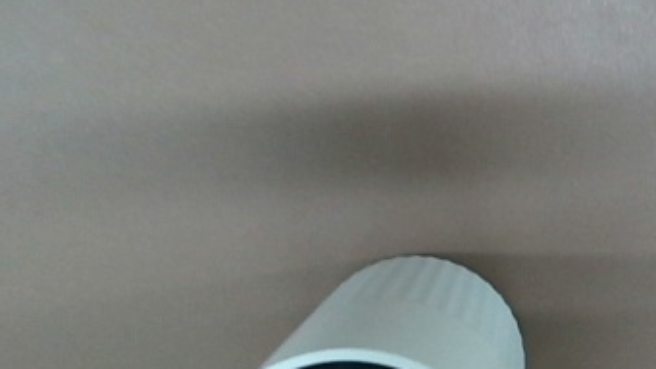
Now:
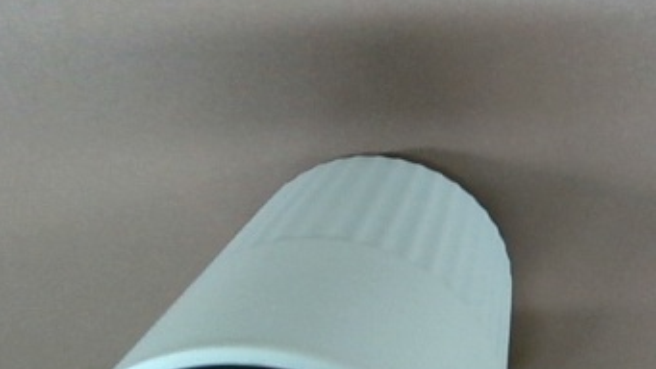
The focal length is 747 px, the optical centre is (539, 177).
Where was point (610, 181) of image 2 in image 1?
[567, 294]
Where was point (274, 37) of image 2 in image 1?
[300, 184]
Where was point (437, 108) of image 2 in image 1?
[429, 238]
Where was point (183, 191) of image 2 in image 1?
[223, 305]
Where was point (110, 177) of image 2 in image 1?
[163, 295]
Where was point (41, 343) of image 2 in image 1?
out of view
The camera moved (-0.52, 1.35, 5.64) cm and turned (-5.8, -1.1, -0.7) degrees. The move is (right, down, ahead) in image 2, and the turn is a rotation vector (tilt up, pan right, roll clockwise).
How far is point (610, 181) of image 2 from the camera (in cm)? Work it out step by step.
Match in image 1: (567, 294)
Lens distortion: small
Without the rotation = (567, 294) rotated by (5.8, 1.1, 0.7) degrees = (580, 218)
Disparity in y = 218 - 181 = 37 px
Pixels from centre = 218 - 177 = 41 px
Depth = (focal length × move down - pixels from centre × move ahead) / disparity = (747 × 1.35 - 41 × 5.64) / 37 = (1008.45 - 231.24) / 37 = 777.21 / 37 = 21.0 cm
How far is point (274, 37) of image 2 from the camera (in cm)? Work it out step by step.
Match in image 1: (300, 184)
Lens distortion: small
Without the rotation = (300, 184) rotated by (5.8, 1.1, 0.7) degrees = (315, 106)
Disparity in y = 106 - 37 = 69 px
Pixels from centre = 106 - 177 = -71 px
Depth = (focal length × move down - pixels from centre × move ahead) / disparity = (747 × 1.35 - (-71) × 5.64) / 69 = (1008.45 - (-400.44)) / 69 = 1408.89 / 69 = 20.4 cm
